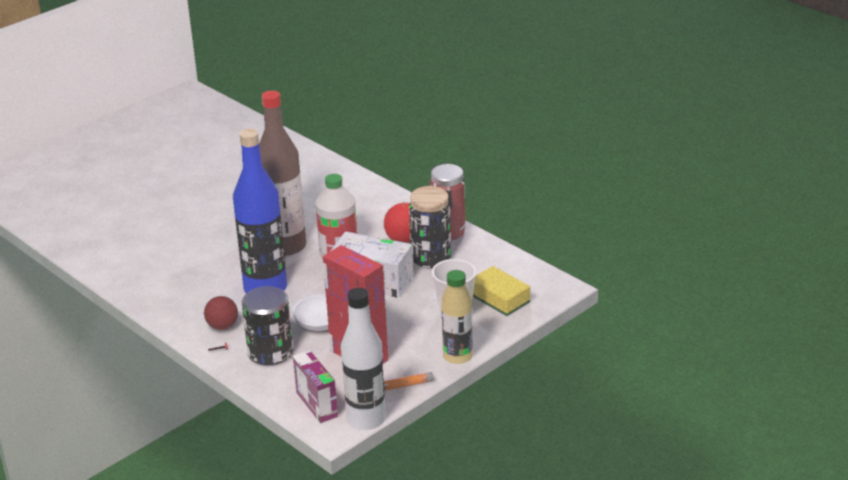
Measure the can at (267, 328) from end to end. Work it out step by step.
Physical size ≈ 12.7 cm
Endpoints: (263, 286), (271, 365)
Apparent size = √((271 - 263)² + (365 - 286)²) = 79 px
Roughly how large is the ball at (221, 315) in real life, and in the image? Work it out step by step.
Physical size ≈ 5.4 cm
Endpoints: (221, 296), (221, 329)
Apparent size = 329 - 296 = 33 px
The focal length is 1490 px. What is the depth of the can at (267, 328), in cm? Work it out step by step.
Distance from the camera = focal length · physical size / apparent size = 1490 · 12.7 / 79 = 239.5 cm
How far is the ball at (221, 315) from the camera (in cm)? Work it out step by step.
Distance from the camera = focal length · physical size / apparent size = 1490 · 5.4 / 33 = 243.8 cm
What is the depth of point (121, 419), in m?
3.478
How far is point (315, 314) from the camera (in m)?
2.491
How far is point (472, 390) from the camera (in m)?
3.703
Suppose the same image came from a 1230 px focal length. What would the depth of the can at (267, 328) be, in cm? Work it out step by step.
Distance from the camera = focal length · physical size / apparent size = 1230 · 12.7 / 79 = 197.7 cm
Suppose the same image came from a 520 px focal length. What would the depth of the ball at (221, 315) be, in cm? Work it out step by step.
Distance from the camera = focal length · physical size / apparent size = 520 · 5.4 / 33 = 85.1 cm
